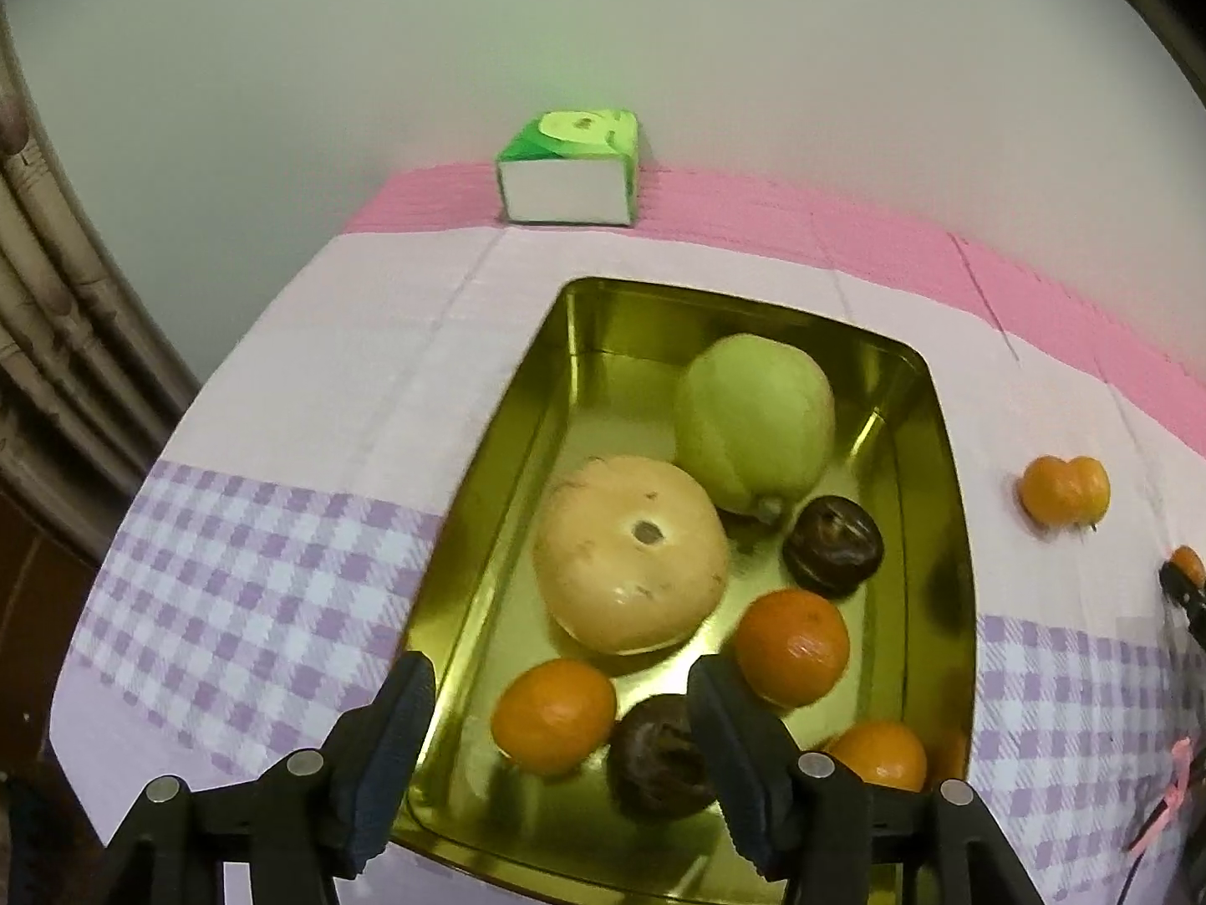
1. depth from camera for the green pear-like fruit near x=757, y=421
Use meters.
0.163 m
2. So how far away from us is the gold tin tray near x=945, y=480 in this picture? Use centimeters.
15.7 cm
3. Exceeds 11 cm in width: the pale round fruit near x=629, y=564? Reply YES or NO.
NO
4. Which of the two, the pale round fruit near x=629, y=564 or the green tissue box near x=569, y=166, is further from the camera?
the green tissue box
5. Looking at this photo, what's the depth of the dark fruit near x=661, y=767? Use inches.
5.4 in
